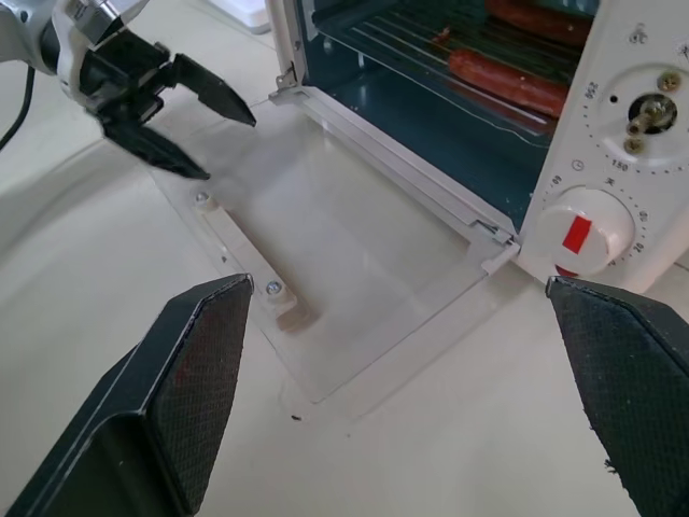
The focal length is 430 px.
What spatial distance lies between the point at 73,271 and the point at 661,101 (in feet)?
1.188

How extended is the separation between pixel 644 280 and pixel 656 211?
4.7 cm

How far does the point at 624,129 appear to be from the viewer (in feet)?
0.532

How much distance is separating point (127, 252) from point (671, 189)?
1.089ft

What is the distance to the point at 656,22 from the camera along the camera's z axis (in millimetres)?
136

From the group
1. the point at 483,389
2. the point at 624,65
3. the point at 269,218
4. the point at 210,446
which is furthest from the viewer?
the point at 269,218

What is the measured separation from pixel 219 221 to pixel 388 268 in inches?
5.42

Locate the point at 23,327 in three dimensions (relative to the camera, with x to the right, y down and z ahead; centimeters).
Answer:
(-21.8, 4.9, 29.0)

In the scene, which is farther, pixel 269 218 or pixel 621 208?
pixel 269 218

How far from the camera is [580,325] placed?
8.8 cm

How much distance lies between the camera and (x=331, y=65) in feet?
1.264

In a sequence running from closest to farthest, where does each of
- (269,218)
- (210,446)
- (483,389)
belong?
(210,446), (483,389), (269,218)

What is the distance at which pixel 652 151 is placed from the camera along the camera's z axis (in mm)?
160

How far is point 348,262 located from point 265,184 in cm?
10.9

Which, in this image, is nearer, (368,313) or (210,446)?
(210,446)

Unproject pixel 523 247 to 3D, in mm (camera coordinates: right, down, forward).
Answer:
(101, -6, 230)

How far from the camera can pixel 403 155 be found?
0.999ft

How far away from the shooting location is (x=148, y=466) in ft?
0.200

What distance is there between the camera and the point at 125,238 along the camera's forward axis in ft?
1.085

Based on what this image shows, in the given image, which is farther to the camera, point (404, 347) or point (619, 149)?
point (404, 347)

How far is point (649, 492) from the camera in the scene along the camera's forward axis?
0.067m

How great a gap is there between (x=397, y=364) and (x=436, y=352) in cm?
2.4

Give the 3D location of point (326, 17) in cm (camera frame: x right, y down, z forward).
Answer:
(-1.0, -20.1, 35.4)
